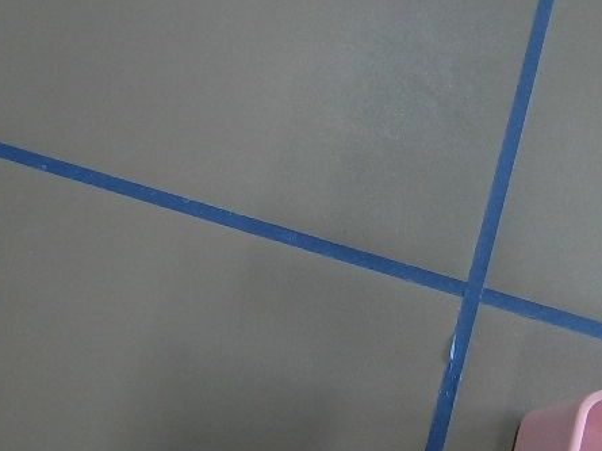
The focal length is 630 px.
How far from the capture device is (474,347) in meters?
0.38

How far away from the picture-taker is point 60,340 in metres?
0.38

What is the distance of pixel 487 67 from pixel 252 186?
182mm

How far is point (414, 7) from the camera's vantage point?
445 mm

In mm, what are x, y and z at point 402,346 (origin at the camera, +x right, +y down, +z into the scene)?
(62, 74, 382)

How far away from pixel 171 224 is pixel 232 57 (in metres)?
0.12

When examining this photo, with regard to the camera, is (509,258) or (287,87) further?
(287,87)

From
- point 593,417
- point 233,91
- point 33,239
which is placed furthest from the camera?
point 233,91

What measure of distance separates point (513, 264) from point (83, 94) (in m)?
0.31

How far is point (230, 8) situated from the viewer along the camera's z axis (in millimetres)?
446

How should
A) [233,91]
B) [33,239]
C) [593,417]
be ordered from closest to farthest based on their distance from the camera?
[593,417]
[33,239]
[233,91]

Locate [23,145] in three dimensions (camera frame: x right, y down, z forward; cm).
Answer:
(-18.5, -5.3, 42.1)

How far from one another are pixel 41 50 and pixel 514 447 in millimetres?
404

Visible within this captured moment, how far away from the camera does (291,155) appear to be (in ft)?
1.36

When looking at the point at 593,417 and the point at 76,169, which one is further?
the point at 76,169

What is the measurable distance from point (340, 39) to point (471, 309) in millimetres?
205

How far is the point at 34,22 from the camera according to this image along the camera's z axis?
0.45 metres

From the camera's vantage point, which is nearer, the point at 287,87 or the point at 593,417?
the point at 593,417

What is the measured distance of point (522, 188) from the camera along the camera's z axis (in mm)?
407

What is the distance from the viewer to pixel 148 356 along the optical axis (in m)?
0.38

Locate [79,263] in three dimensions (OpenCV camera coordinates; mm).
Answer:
(-140, 24, 398)

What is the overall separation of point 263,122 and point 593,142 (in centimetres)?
22.1

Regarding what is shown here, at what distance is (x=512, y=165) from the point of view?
1.351ft
